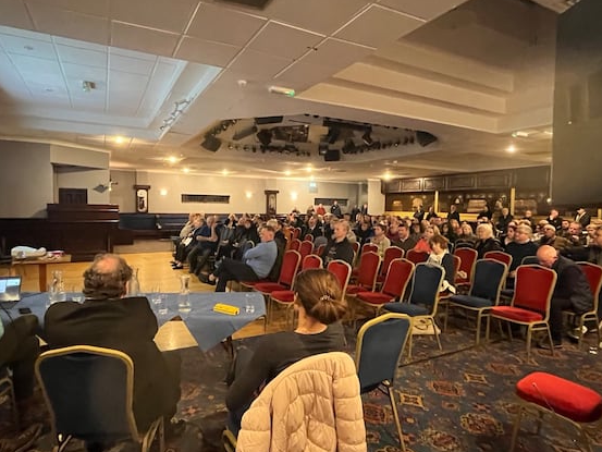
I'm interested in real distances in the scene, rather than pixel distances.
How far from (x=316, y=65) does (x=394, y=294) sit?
280 cm

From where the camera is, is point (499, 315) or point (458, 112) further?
point (458, 112)

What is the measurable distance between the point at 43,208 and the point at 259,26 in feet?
28.0

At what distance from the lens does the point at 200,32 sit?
3164 mm

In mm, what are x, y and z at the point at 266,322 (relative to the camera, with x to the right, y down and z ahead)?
(-451, 1212, 4510)

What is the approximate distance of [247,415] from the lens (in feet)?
4.29

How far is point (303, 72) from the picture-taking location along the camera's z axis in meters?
4.13

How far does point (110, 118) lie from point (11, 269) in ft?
11.9

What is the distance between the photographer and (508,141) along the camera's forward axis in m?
7.94

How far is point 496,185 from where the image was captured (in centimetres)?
1413

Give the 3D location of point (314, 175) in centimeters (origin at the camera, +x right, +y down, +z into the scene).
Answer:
(63, -267, 1925)

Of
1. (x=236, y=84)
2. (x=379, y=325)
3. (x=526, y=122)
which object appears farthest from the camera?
(x=526, y=122)

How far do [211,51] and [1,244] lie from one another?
7.53 m

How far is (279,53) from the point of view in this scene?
12.0ft

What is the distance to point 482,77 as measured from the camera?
5.71 metres

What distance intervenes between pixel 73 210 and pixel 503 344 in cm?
915

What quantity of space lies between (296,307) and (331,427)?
50 cm

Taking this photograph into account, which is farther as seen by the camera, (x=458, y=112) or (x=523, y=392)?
(x=458, y=112)

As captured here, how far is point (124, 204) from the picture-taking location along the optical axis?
17115 millimetres

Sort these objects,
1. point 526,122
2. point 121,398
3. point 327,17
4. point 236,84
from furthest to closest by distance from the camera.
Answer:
1. point 526,122
2. point 236,84
3. point 327,17
4. point 121,398

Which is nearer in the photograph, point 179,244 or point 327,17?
point 327,17

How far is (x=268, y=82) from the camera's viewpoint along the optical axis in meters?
4.48

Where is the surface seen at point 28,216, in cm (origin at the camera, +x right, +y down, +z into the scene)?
(-685, -25, 859)
